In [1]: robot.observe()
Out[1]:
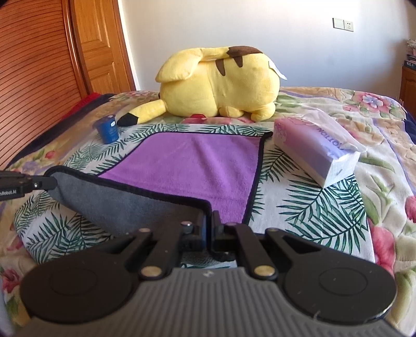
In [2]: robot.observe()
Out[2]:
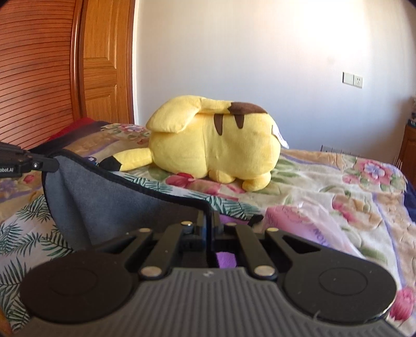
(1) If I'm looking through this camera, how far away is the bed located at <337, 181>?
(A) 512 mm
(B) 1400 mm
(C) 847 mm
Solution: (A) 512 mm
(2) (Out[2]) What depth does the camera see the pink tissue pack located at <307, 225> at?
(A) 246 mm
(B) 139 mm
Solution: (A) 246 mm
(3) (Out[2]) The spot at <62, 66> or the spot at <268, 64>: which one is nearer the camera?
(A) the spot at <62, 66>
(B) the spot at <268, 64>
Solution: (A) the spot at <62, 66>
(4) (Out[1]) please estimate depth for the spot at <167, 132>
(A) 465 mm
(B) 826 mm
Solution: (A) 465 mm
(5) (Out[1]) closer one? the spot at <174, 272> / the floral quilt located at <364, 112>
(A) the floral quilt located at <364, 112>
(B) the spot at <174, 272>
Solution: (B) the spot at <174, 272>
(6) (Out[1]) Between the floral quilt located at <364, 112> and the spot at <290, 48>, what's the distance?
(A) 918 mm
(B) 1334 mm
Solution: (A) 918 mm
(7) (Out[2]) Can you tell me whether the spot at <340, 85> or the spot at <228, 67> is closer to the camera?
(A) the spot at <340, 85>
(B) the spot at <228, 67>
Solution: (A) the spot at <340, 85>
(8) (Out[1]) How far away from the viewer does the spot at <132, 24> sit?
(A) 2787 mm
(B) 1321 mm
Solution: (B) 1321 mm
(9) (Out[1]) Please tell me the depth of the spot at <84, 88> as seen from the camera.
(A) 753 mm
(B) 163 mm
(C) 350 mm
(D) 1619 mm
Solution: (A) 753 mm
